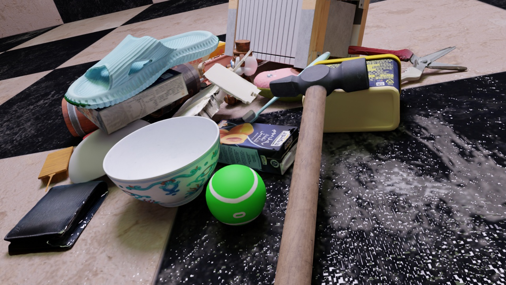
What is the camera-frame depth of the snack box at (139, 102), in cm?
59.4
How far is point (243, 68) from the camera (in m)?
0.653
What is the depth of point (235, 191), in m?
0.360
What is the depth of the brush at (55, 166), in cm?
58.4
